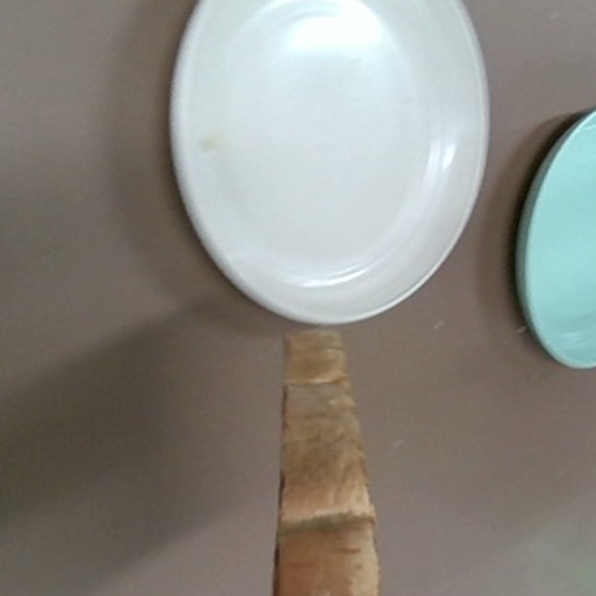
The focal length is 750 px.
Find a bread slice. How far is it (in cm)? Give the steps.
Position in the image: (326, 539)
Endpoints: (278, 532), (373, 532)
Size in pixels = 373 - 278 = 95 px
Actual size ≈ 1.7 cm
Distance = focal length × actual size / size in pixels = 750 × 1.7 / 95 = 13.4 cm
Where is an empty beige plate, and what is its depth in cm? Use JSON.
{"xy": [330, 116], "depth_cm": 39.7}
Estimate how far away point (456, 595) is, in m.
0.604
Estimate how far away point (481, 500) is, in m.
0.592
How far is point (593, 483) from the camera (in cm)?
70.2
